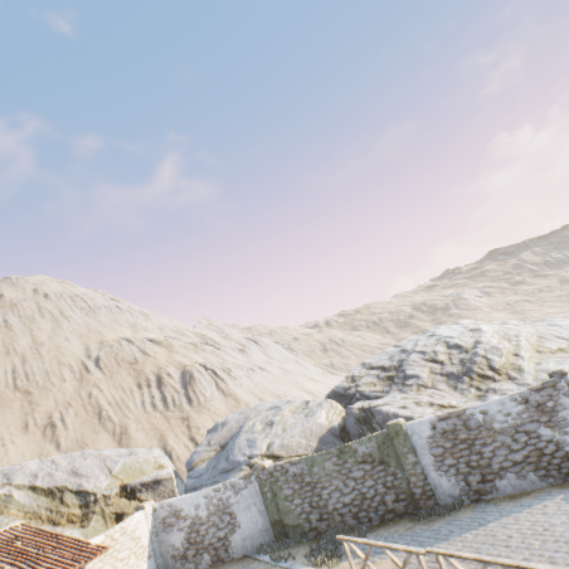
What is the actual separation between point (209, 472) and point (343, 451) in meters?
8.55

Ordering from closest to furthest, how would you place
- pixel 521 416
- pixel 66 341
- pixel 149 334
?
pixel 521 416, pixel 66 341, pixel 149 334

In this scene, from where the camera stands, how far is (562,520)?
38.9 feet

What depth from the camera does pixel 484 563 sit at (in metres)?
8.52

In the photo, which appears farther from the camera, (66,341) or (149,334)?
(149,334)

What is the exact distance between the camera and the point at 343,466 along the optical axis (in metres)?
17.0

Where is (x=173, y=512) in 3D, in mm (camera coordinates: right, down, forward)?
(-5219, 10538, 18590)

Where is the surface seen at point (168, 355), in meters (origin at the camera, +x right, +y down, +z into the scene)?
(-17.22, 10.48, 57.87)

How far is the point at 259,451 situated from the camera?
20.2 m

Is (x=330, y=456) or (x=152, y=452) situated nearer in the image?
(x=330, y=456)

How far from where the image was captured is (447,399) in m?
20.6

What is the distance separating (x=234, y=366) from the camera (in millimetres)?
57772

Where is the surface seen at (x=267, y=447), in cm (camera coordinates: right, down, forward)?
(-96, 811, 2034)

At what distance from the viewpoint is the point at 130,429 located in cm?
4163

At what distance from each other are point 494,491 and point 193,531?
40.9ft

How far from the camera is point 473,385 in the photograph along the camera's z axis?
21.5m

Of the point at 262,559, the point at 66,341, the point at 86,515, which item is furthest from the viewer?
the point at 66,341

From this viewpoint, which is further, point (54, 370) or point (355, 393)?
point (54, 370)

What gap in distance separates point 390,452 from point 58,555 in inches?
463

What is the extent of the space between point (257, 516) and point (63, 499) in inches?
391

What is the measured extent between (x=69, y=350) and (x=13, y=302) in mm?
19942

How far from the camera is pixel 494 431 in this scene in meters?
15.2

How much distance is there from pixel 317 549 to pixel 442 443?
235 inches
